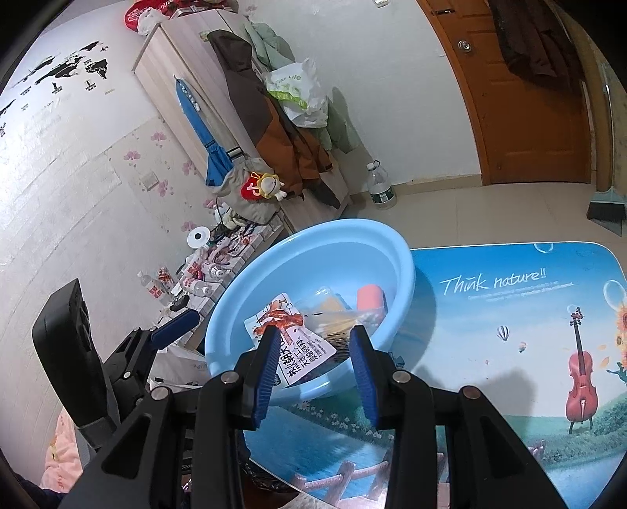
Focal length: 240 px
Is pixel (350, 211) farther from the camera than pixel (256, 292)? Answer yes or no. Yes.
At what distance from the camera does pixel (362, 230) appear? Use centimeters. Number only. 29.6
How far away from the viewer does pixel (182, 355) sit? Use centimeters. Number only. 64.8
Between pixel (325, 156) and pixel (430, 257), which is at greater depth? pixel (325, 156)
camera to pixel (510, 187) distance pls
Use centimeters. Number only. 105.5
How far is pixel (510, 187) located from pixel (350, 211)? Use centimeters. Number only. 116.7
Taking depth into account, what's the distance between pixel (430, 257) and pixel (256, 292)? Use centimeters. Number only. 26.2
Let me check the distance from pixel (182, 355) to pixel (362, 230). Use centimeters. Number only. 67.8
